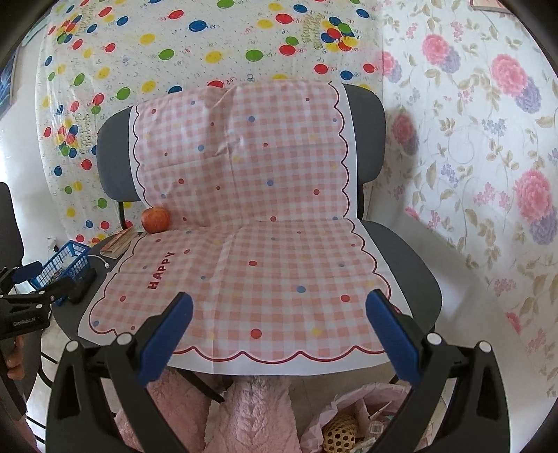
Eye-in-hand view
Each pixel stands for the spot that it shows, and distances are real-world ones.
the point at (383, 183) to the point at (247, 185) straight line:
559 mm
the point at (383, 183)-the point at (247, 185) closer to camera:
the point at (247, 185)
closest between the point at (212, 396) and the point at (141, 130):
the point at (212, 396)
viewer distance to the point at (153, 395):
258 mm
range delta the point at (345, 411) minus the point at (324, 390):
-159 mm
